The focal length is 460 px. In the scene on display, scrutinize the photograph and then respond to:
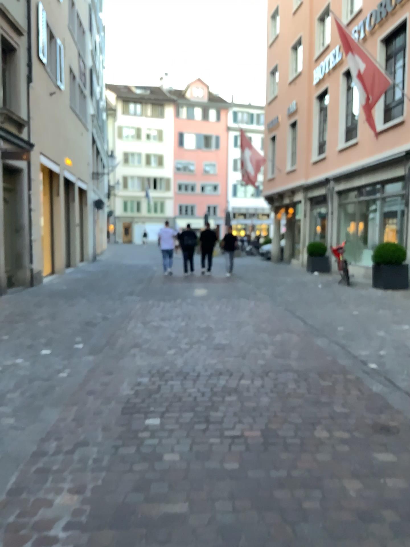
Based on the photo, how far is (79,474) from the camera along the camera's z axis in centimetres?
247

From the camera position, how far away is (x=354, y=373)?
4.26 m

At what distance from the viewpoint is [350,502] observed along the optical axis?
2.19 metres

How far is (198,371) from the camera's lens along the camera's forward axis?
168 inches

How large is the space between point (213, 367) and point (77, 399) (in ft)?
4.42

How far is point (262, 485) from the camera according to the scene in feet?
7.68

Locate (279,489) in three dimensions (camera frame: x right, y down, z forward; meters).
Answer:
(0.38, 1.11, 2.30)

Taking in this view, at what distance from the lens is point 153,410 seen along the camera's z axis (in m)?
3.35

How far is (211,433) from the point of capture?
2.95 meters

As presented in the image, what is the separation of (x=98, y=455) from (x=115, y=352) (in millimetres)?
2313

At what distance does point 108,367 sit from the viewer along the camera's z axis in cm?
445

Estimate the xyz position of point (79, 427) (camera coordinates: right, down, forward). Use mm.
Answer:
(-842, 1075, 3098)

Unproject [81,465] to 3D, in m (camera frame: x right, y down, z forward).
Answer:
(-0.69, 1.10, 2.57)

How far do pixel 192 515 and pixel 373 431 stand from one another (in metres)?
1.45

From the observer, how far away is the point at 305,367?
444cm
